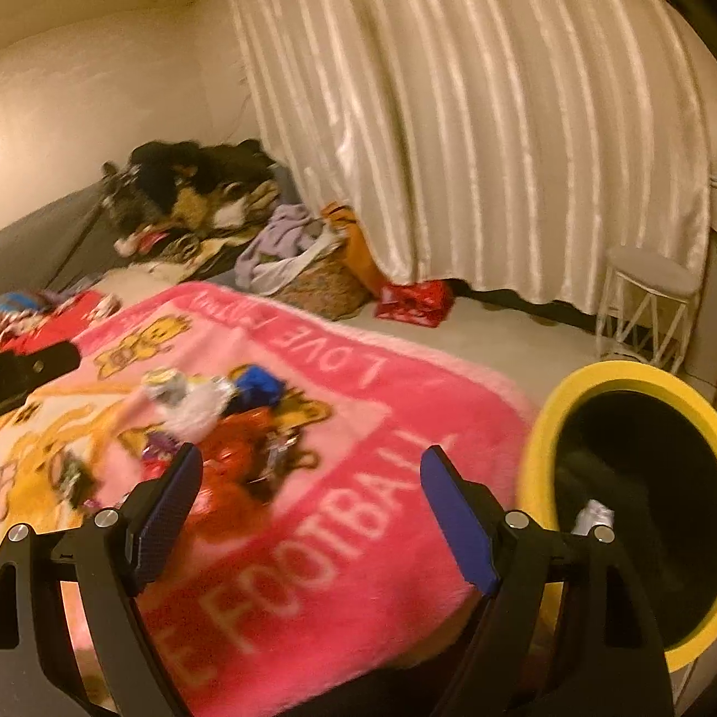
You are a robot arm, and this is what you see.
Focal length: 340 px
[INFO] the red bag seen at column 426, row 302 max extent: 0.33 m
